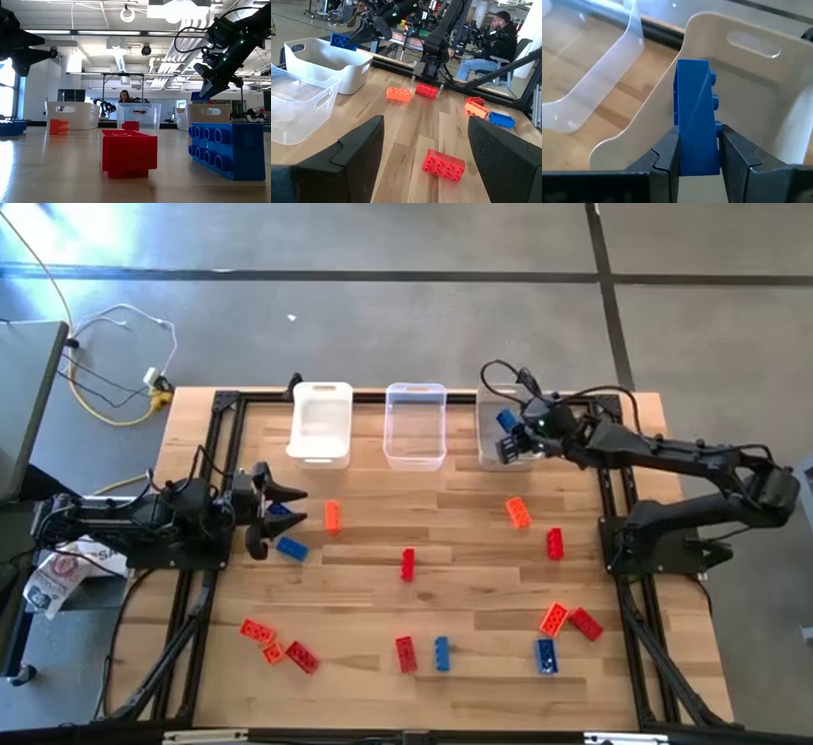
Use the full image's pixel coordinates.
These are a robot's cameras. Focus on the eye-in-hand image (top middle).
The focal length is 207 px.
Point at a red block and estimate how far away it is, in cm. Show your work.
Pixel: (443, 164)
Endpoints: (425, 159), (463, 172)
Size in the image = sqrt((463 - 425)^2 + (172 - 159)^2) = 40 px
Physical size ≈ 6.3 cm
Depth = focal length * physical size / size in the image = 207 * 6.3 / 40 = 32.6 cm
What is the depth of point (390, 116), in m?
0.46
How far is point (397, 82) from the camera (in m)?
0.67
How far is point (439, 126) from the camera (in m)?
0.48
